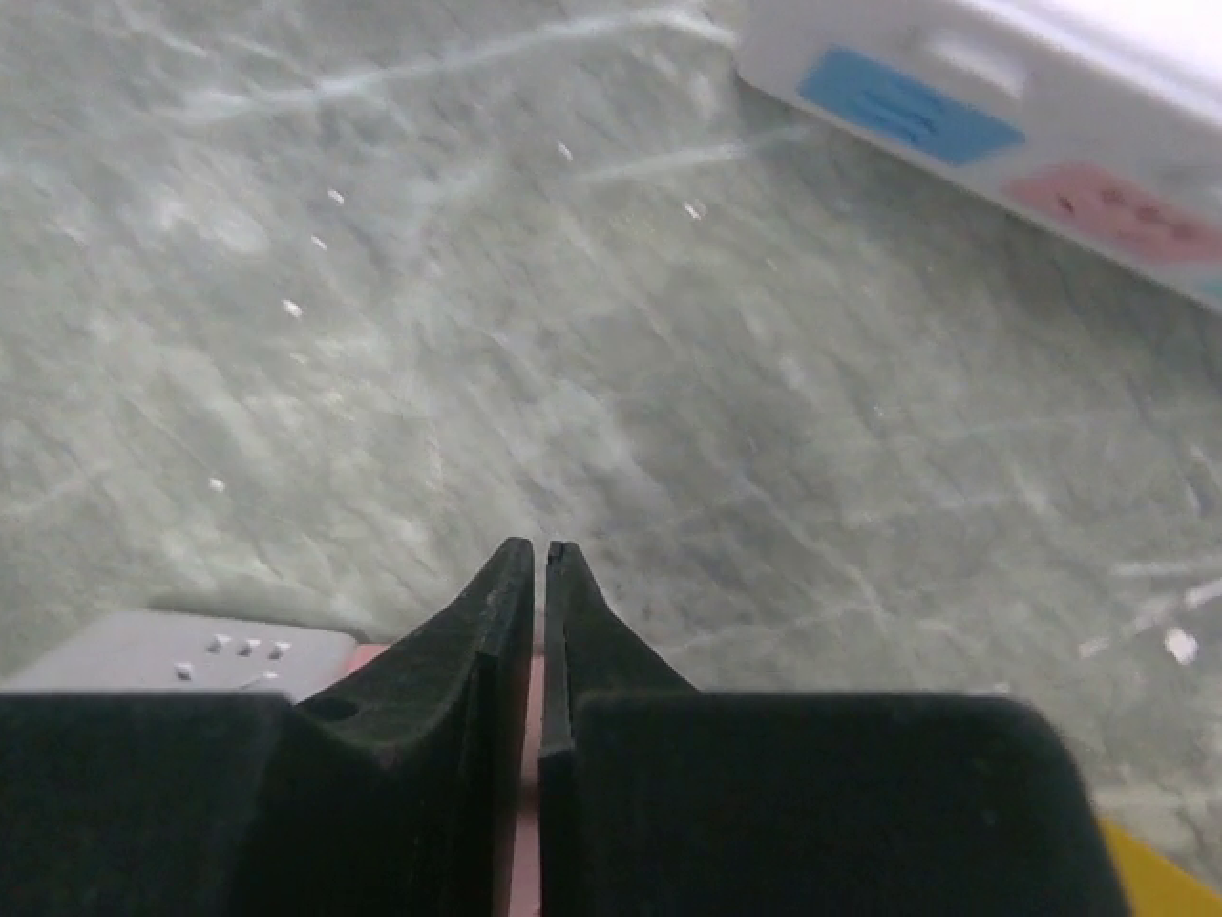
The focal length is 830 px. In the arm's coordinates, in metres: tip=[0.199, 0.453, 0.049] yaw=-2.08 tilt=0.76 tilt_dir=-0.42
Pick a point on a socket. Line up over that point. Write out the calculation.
Socket: at (1098, 205)
Where the gripper would land: (560, 519)
Gap right in the image: about 0.095 m
Gap up in the image: about 0.061 m
Image right, in the arm's axes = (cos(yaw), sin(yaw)) = (cos(-2.08), sin(-2.08)) = (-0.487, -0.873)
Image up, in the arm's axes = (-sin(yaw), cos(yaw)) = (0.873, -0.487)
Move = gap right * image right + gap up * image up = 0.095 * (-0.487, -0.873) + 0.061 * (0.873, -0.487) = (0.007, -0.113) m
Goal = tip + move = (0.199, 0.453) + (0.007, -0.113) = (0.206, 0.340) m
Distance to move = sqrt(0.007^2 + (-0.113)^2) = 0.113 m
Already lined up (within 0.02 m)? 0.113 >= 0.02, so no
